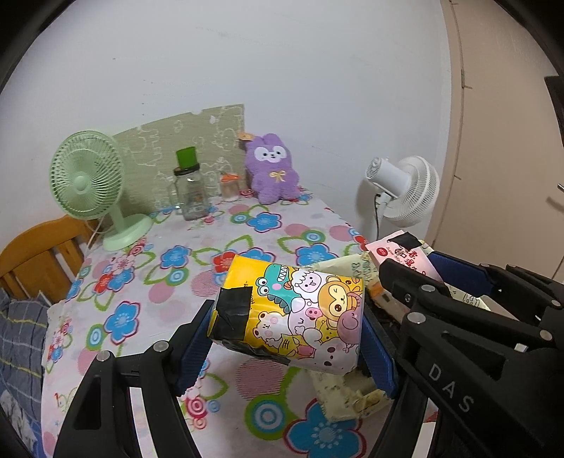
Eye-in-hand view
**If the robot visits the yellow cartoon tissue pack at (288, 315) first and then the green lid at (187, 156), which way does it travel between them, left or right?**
left

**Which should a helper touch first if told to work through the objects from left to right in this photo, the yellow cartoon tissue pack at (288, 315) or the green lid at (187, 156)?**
the green lid

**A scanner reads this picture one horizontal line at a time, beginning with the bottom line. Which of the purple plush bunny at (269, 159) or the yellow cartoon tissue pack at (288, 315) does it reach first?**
the yellow cartoon tissue pack

